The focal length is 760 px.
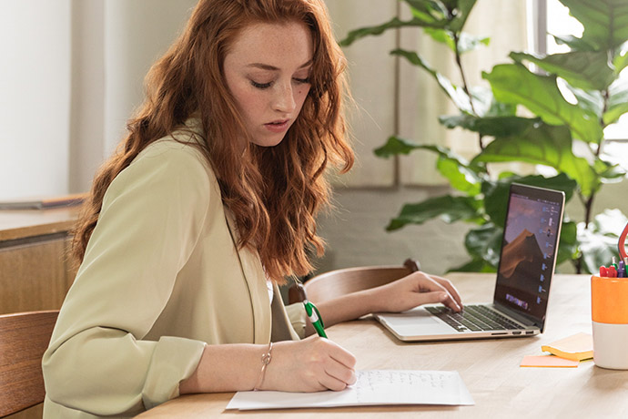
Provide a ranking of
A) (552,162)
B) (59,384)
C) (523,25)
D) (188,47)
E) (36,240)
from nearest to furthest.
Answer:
(59,384) → (188,47) → (36,240) → (552,162) → (523,25)

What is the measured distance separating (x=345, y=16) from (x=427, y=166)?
0.77 m

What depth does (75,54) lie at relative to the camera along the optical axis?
285cm

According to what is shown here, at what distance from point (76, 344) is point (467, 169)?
222cm

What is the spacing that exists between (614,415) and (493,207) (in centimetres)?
152

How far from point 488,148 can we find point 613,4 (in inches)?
22.8

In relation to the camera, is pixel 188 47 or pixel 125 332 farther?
pixel 188 47

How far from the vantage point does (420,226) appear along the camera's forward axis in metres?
3.46

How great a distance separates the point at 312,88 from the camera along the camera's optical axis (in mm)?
1410

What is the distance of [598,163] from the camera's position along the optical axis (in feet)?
8.39

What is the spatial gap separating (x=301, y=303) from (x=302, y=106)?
1.37 ft

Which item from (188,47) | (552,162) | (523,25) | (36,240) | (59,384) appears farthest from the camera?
(523,25)

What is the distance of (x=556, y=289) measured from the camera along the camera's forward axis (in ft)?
6.26

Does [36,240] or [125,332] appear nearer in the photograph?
[125,332]

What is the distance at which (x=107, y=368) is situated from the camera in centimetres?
99

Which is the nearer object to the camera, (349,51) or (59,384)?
(59,384)

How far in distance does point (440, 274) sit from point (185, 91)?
234 cm

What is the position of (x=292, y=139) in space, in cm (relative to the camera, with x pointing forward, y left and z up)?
(149, 4, 14)

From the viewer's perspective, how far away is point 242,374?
1.04 metres

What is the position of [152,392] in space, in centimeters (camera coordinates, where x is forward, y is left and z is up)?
(101, 21, -24)

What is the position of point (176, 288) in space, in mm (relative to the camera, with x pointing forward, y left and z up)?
(1174, 212, -121)

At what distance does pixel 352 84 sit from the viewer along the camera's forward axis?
11.4 feet

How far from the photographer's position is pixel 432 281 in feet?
5.28
